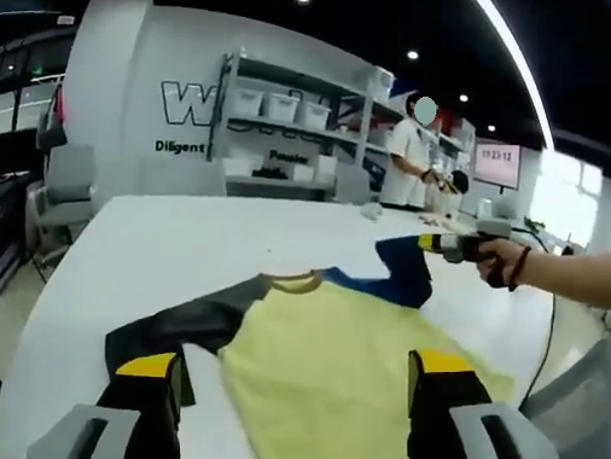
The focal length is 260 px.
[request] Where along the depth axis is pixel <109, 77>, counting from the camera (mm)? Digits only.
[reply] 1486
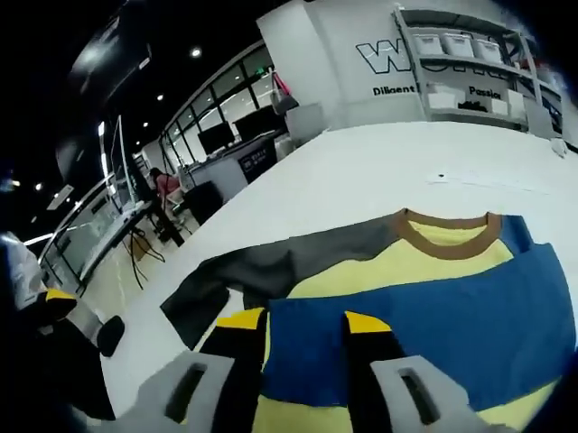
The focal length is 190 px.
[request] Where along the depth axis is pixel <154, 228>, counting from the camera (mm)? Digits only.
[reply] 3152
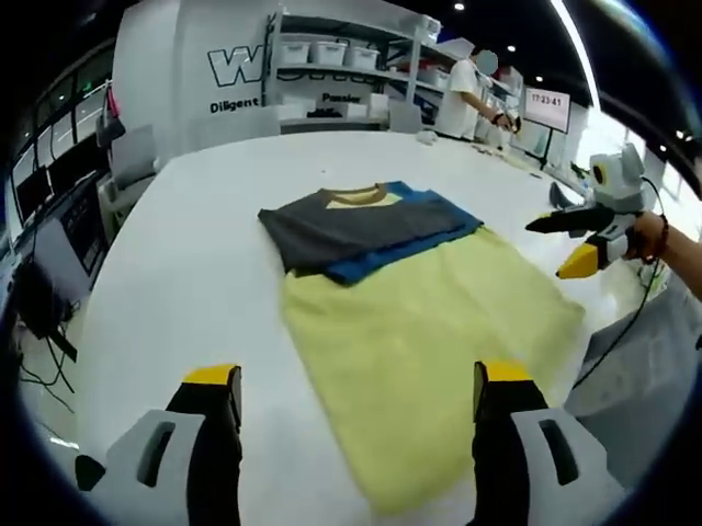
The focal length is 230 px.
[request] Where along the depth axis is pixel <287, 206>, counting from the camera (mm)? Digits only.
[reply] 354
